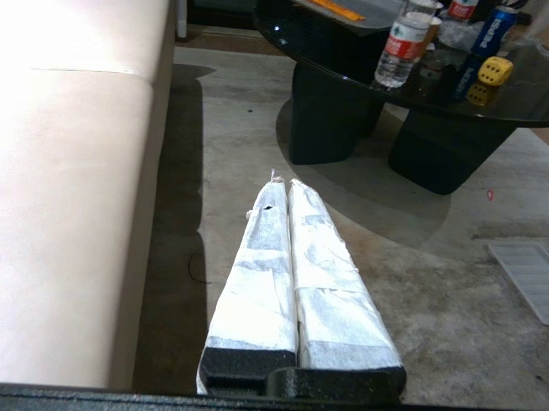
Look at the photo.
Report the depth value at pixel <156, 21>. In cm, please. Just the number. 86.5
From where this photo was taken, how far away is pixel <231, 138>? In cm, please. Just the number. 130.6
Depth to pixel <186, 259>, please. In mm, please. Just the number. 899
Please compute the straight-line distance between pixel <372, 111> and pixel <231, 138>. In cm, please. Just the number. 53.3
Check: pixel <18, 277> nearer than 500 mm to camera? yes
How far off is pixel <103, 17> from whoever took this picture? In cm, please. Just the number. 81.5
